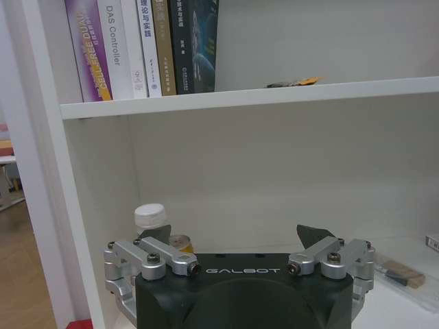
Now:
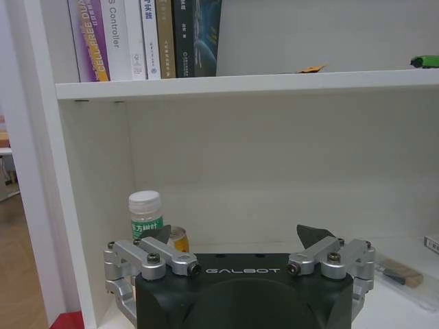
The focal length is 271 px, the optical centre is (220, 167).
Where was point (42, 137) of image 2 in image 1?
[46, 150]
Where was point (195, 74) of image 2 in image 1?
[194, 88]
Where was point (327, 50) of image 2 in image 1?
[324, 56]
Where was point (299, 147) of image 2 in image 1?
[299, 151]
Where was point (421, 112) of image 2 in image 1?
[419, 113]
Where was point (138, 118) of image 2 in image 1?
[140, 129]
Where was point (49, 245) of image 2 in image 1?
[56, 254]
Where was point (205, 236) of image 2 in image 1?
[209, 242]
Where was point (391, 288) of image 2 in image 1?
[393, 289]
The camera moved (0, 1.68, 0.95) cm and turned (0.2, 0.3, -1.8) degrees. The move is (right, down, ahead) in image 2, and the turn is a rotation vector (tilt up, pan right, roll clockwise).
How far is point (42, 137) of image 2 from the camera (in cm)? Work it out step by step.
Match in image 1: (46, 150)
Lens distortion: small
Corrected for the turn = (46, 150) rotated by (-0.2, -0.3, 1.8) degrees = (45, 145)
Disparity in y = 145 - 137 = 8 px, too small to triangulate
Estimated depth ≈ 57.3 cm
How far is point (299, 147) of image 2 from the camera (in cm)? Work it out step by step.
Match in image 1: (299, 151)
Lens distortion: small
Corrected for the turn = (299, 151) rotated by (-0.2, -0.3, 1.8) degrees = (298, 154)
Disparity in y = 154 - 147 = 7 px, too small to triangulate
Estimated depth ≈ 57.0 cm
